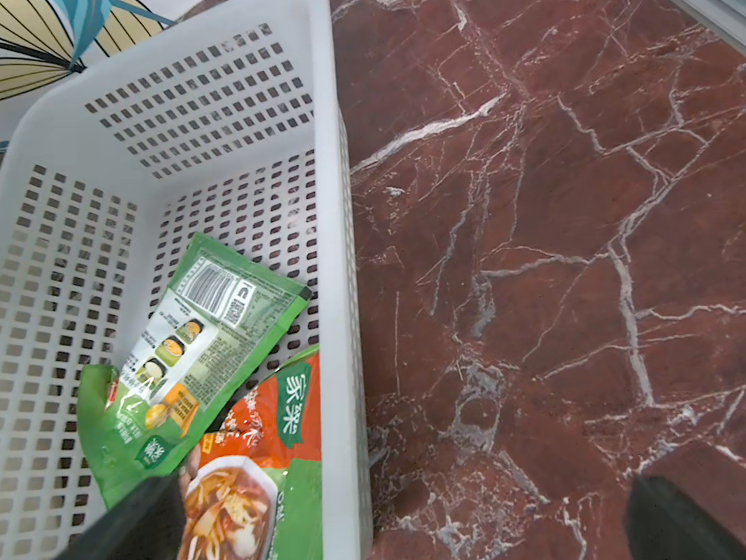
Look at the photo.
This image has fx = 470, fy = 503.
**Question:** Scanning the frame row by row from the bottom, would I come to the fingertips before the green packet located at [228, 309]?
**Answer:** Yes.

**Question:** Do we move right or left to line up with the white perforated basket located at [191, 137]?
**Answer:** Left.

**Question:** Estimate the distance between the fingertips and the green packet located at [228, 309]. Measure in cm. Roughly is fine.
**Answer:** 27 cm.

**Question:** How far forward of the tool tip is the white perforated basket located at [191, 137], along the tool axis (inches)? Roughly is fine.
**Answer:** 12 in.

